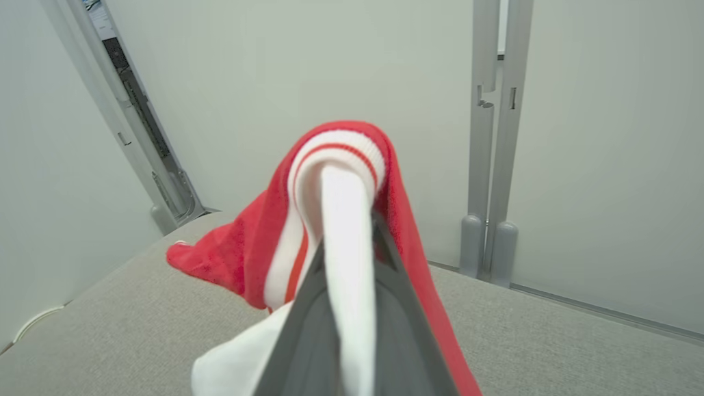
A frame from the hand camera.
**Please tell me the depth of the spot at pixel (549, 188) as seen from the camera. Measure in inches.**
23.0in

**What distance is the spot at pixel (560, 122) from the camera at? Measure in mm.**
521mm

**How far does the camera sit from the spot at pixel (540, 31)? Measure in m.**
0.472m

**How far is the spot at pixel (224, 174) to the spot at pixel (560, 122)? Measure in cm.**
91.7cm

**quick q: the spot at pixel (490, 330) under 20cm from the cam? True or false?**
False

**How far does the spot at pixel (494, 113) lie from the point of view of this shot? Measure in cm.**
56.9cm

